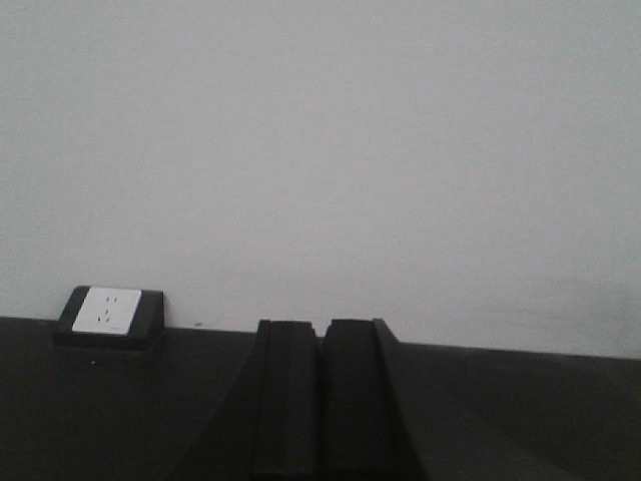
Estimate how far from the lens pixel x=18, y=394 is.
64.5 centimetres
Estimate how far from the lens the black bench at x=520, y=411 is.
67.9 centimetres
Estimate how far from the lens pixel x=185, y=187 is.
79.6 centimetres
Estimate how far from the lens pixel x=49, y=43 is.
74.8 centimetres
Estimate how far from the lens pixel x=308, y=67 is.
75.4 centimetres
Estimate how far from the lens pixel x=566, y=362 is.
81.5 centimetres
